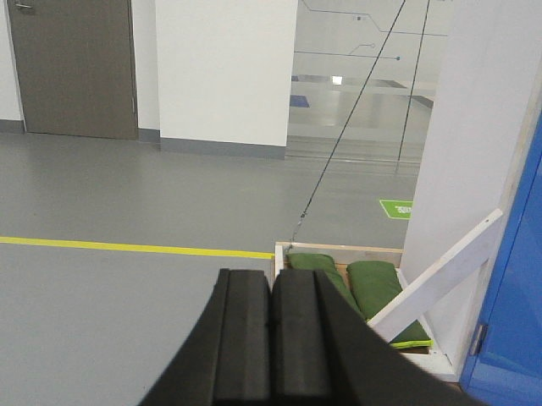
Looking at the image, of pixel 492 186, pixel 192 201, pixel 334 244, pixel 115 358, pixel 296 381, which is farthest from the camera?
pixel 192 201

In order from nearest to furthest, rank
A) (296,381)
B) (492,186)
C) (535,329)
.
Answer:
(296,381)
(535,329)
(492,186)

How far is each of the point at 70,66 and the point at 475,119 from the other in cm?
304.8

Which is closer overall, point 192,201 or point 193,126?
point 192,201

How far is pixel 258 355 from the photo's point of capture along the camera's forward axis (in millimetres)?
88

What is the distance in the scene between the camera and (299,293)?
0.349ft

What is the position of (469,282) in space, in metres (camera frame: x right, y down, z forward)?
(0.558, 0.264, 1.181)

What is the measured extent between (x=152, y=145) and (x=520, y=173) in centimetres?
280.7

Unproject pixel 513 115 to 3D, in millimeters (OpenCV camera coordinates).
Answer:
(589, -177, 1022)

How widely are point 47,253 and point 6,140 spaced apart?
190.1cm

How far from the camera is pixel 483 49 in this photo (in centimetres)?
118.8

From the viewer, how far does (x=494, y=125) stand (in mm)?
1100

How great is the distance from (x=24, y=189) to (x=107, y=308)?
1308 mm

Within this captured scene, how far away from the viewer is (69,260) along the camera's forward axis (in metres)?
1.768

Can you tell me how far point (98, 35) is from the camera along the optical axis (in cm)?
316.4

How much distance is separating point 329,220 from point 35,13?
104.82 inches

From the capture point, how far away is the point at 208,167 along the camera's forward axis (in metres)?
2.957

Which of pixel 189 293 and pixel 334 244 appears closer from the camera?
pixel 189 293

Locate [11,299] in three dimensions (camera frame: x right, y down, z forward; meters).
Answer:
(-0.929, 0.399, 1.508)

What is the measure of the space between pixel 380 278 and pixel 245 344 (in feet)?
5.236

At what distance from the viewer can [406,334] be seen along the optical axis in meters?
1.356

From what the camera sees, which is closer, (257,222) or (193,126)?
(257,222)

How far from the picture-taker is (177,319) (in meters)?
1.463
